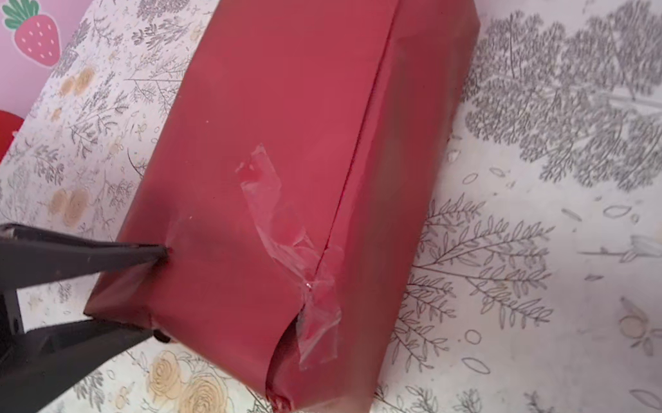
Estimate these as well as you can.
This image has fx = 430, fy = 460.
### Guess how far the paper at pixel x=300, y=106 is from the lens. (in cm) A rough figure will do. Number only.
19

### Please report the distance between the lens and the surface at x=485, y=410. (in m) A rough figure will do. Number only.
0.18

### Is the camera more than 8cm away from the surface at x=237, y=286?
Yes

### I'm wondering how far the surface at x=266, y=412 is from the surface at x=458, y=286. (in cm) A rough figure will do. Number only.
12

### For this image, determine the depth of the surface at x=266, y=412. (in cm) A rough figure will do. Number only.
23

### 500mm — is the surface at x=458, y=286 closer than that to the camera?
Yes

